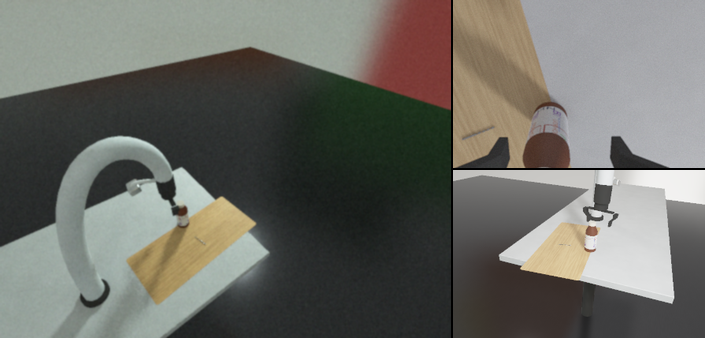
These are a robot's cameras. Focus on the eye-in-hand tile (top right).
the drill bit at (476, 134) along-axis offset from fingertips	12 centimeters
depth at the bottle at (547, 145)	19 centimeters
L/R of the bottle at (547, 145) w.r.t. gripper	left
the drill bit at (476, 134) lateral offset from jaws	left: 13 centimeters
